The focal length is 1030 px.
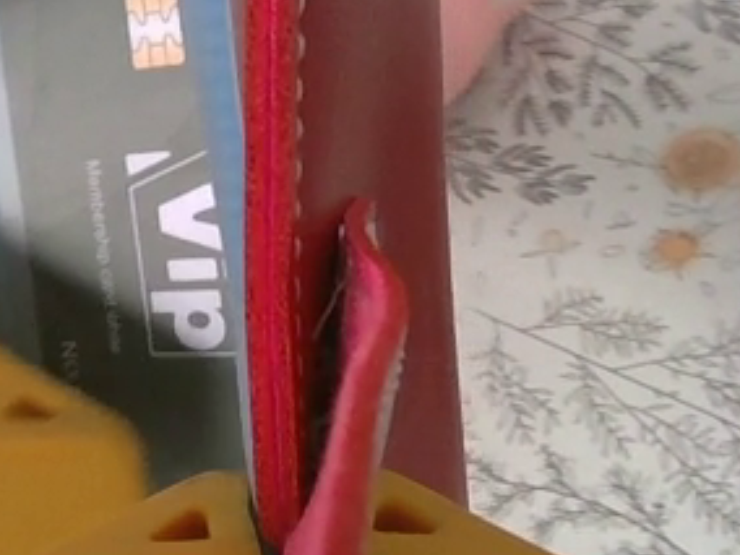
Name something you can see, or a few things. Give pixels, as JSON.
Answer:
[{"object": "grey VIP-printed credit card", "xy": [102, 209]}, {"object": "card holder", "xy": [363, 1]}]

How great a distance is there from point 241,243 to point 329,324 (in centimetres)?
1.0

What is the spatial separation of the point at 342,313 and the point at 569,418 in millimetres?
315

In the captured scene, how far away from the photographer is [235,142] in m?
0.08

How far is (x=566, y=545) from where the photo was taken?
0.37 meters

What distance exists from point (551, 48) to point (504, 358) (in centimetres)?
14.7

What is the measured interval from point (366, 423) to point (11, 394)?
68 millimetres

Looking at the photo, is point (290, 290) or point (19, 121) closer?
point (290, 290)

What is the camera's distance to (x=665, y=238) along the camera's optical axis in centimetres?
40.0

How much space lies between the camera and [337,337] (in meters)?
0.09

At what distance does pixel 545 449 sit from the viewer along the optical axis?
39.0 centimetres

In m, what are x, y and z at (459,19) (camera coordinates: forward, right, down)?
(0.428, 0.038, -0.109)

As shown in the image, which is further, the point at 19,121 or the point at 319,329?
the point at 19,121

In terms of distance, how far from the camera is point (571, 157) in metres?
0.43

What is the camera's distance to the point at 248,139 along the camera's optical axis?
0.265 feet

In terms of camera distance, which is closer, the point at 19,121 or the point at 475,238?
the point at 19,121

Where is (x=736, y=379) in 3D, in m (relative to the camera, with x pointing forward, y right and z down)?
(0.366, 0.124, 0.033)

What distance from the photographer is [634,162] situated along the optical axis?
41.9 centimetres
